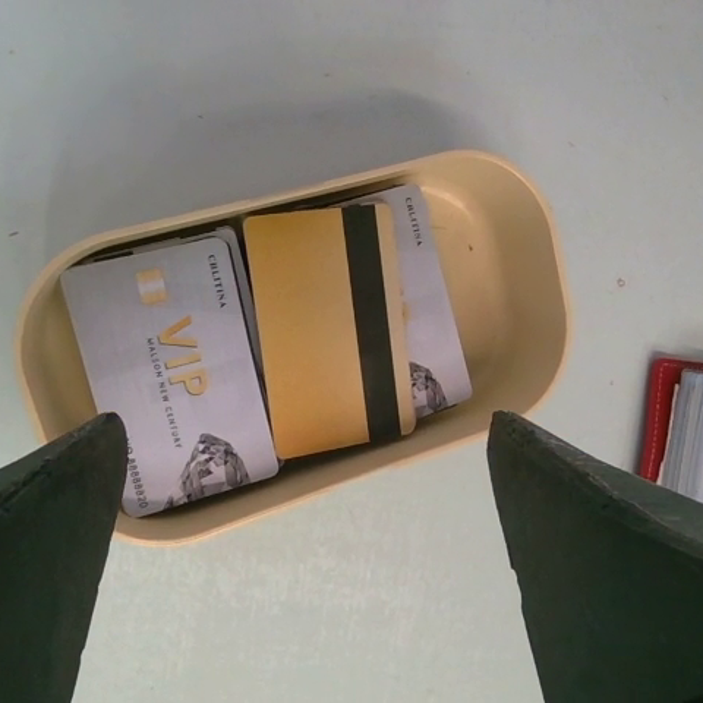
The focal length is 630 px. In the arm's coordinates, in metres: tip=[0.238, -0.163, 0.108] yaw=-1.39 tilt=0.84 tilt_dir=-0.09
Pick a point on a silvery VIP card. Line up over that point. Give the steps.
Silvery VIP card: at (155, 311)
Where the gripper would land: (248, 390)
Gap right in the image ≈ -0.030 m
Gap up in the image ≈ 0.028 m
Image right, in the arm's axes = (cos(yaw), sin(yaw)) = (cos(-1.39), sin(-1.39)) = (0.180, -0.984)
Image up, in the arm's axes = (-sin(yaw), cos(yaw)) = (0.984, 0.180)
Move = gap right × image right + gap up × image up = -0.030 × (0.180, -0.984) + 0.028 × (0.984, 0.180) = (0.022, 0.035) m
New position = tip + move = (0.238, -0.163) + (0.022, 0.035) = (0.260, -0.128) m
Distance to move = √(0.022² + 0.035²) = 0.041 m
Lined up already (within 0.02 m)? 0.041 ≥ 0.02, so no
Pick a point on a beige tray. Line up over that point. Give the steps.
Beige tray: at (492, 223)
Where the gripper would land: (248, 390)
Gap right in the image ≈ 0.103 m
Gap up in the image ≈ 0.062 m
Image right, in the arm's axes = (cos(yaw), sin(yaw)) = (cos(-1.39), sin(-1.39)) = (0.180, -0.984)
Image up, in the arm's axes = (-sin(yaw), cos(yaw)) = (0.984, 0.180)
Move = gap right × image right + gap up × image up = 0.103 × (0.180, -0.984) + 0.062 × (0.984, 0.180) = (0.080, -0.090) m
New position = tip + move = (0.238, -0.163) + (0.080, -0.090) = (0.318, -0.253) m
Distance to move = √(0.080² + (-0.090)²) = 0.120 m
Lined up already (within 0.02 m)? 0.120 ≥ 0.02, so no
